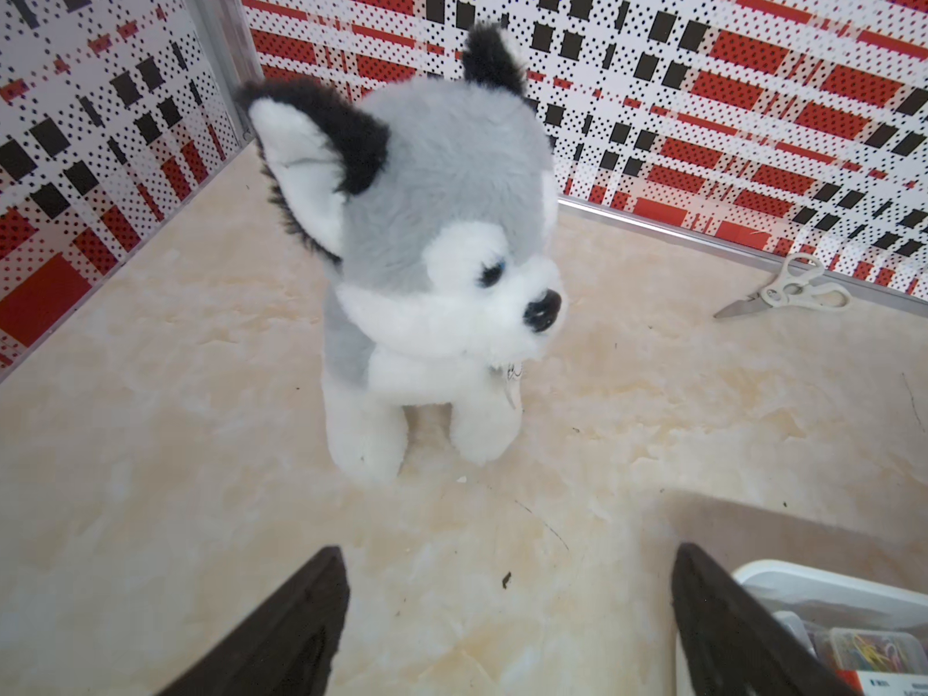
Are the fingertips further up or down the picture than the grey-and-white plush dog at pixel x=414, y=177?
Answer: down
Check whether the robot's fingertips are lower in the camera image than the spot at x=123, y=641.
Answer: no
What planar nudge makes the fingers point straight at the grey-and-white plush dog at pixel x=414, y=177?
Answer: left 30 mm; up 76 mm
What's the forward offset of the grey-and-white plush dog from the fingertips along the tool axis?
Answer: 75 mm
